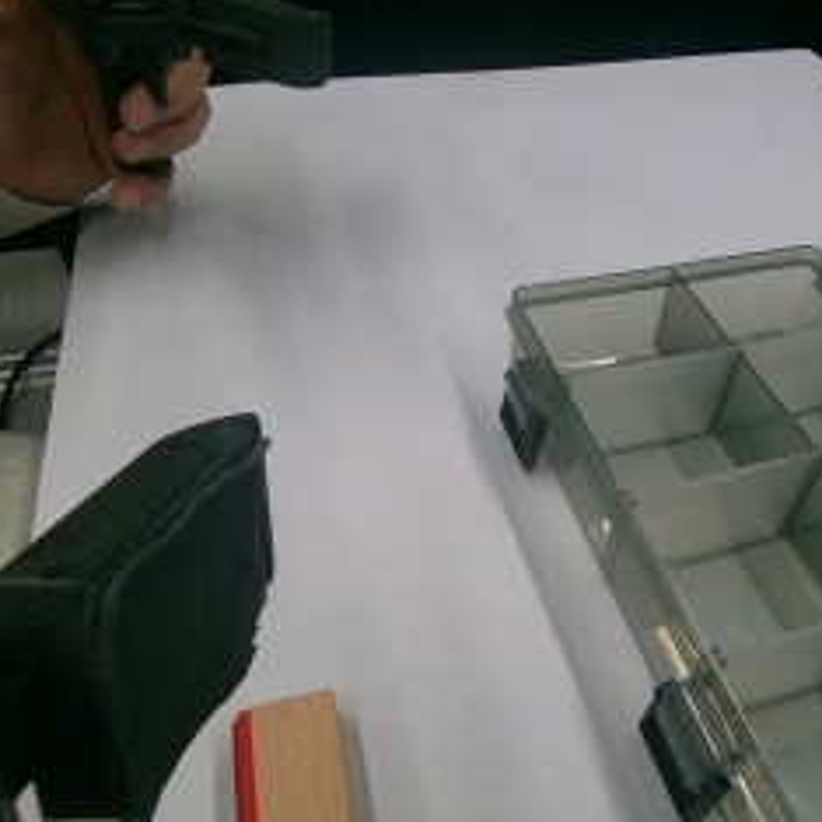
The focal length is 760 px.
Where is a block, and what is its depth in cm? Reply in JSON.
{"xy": [292, 760], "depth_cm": 17.5}
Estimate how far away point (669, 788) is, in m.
0.18
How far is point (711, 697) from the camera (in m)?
0.17
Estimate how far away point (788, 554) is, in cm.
24.2
